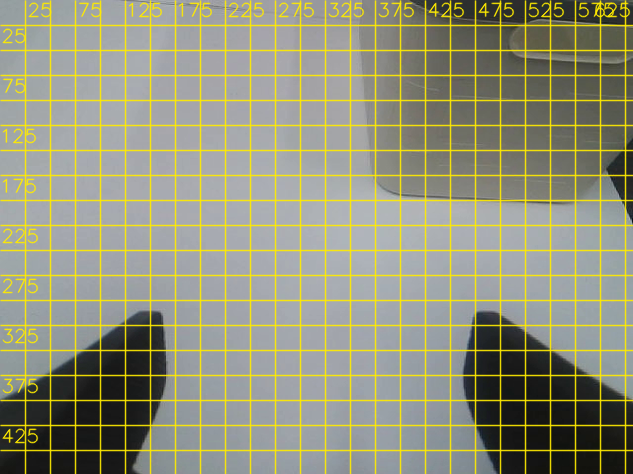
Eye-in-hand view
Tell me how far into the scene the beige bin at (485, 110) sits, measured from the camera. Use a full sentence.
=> The camera is separated from the beige bin at (485, 110) by 400 mm.
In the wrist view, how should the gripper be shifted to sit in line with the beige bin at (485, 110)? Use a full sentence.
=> Aligning the claw with the beige bin at (485, 110) in the tool frame takes 142 mm right and 12 mm up.
